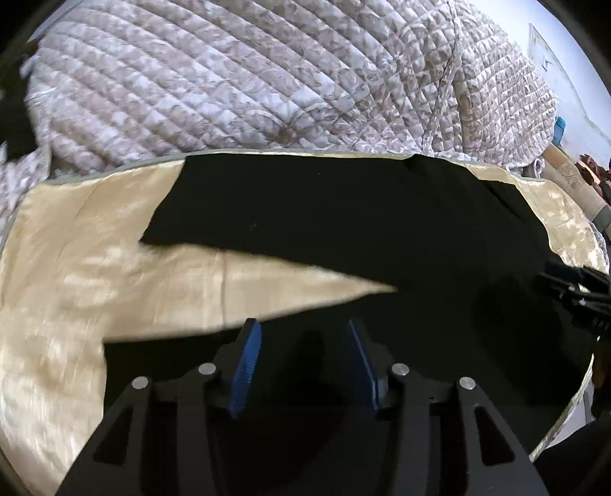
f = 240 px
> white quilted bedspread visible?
yes
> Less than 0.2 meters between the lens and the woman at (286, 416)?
I'd need a view that shows the woman, and this one doesn't.
